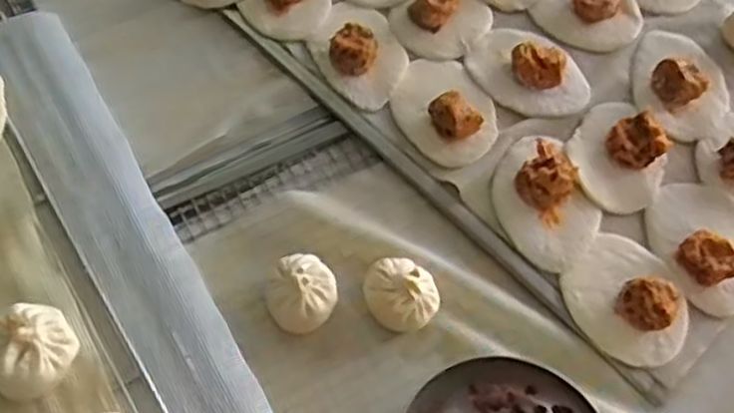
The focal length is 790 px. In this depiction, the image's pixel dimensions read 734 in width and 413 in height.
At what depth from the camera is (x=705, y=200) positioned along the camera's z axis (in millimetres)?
658

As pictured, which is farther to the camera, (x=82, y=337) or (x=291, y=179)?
(x=291, y=179)

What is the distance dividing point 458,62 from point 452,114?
0.270 feet

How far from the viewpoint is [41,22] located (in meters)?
0.627

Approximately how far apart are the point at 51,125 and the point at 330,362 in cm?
27.3

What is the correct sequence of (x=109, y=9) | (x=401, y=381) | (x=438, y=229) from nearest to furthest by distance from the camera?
(x=401, y=381) → (x=438, y=229) → (x=109, y=9)

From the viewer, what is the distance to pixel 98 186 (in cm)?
56.3

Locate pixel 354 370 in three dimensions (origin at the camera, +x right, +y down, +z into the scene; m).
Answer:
(-0.009, 0.123, 0.589)

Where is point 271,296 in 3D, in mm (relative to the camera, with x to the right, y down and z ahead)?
(-71, 67, 583)

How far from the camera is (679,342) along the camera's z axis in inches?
23.72

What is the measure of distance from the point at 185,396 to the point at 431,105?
12.45 inches

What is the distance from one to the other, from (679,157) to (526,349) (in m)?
0.227

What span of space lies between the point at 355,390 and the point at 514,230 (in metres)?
0.181

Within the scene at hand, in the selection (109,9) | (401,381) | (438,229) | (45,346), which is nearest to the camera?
(45,346)

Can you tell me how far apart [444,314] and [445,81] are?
0.701ft

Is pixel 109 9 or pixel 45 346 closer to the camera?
pixel 45 346

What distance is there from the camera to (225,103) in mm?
692

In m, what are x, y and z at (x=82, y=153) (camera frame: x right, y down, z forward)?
(-0.209, -0.039, 0.576)

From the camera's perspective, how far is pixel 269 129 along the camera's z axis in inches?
26.87

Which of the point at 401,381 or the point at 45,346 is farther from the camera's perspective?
the point at 401,381

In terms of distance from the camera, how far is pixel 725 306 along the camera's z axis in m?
0.615

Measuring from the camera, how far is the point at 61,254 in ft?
1.749

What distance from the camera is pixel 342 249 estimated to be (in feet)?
2.062
